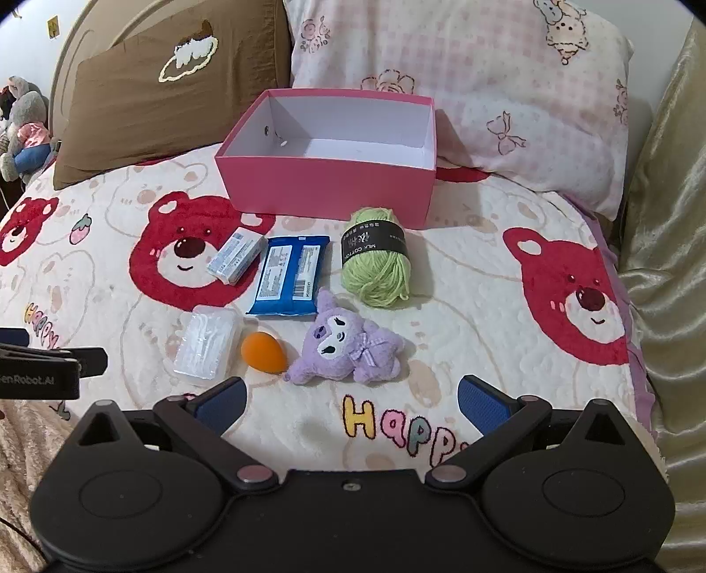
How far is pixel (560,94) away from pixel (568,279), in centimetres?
31.4

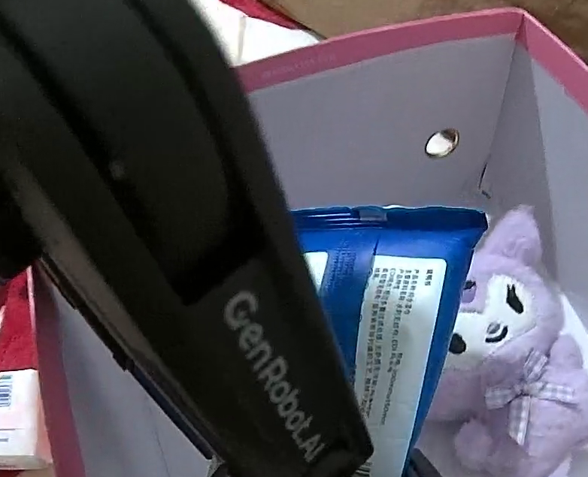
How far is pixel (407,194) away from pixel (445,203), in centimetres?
2.6

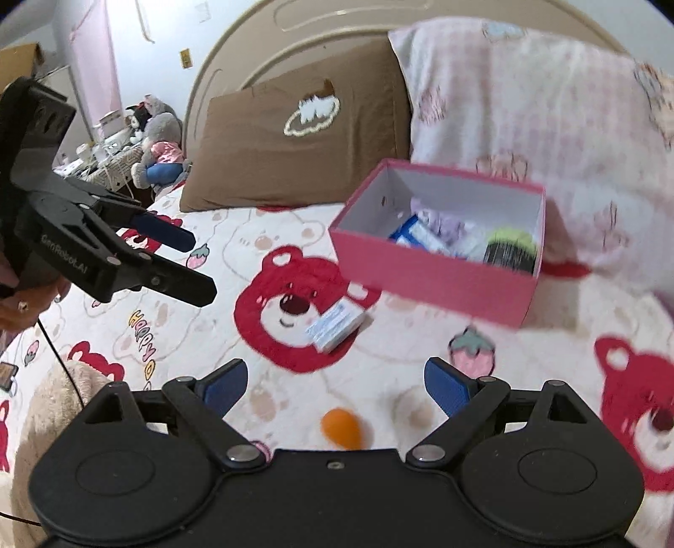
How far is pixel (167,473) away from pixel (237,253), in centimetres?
61.5

